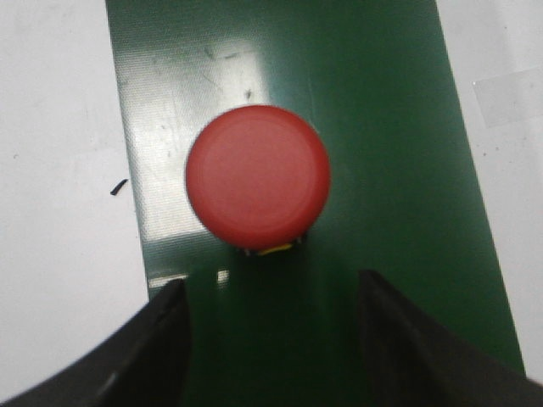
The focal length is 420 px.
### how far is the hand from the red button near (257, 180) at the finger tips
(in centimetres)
About 4.1 cm straight-line.

